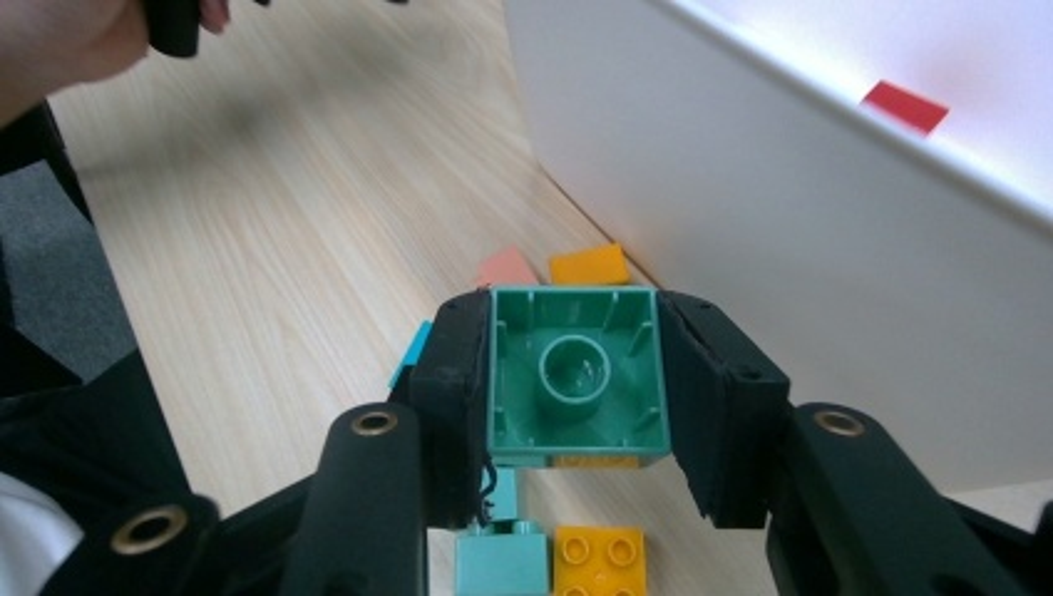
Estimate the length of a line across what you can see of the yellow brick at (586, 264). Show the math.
Real size ≈ 3.2 cm
Edges: (550, 264), (627, 264)
Apparent size = 627 - 550 = 77 px
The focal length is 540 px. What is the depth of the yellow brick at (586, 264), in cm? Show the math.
Depth = focal length · real size / apparent size = 540 · 3.2 / 77 = 22.4 cm
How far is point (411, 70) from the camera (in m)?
0.35
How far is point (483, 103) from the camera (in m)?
0.33
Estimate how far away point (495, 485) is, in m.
0.19
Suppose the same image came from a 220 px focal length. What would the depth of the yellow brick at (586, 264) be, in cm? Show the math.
Depth = focal length · real size / apparent size = 220 · 3.2 / 77 = 9.1 cm
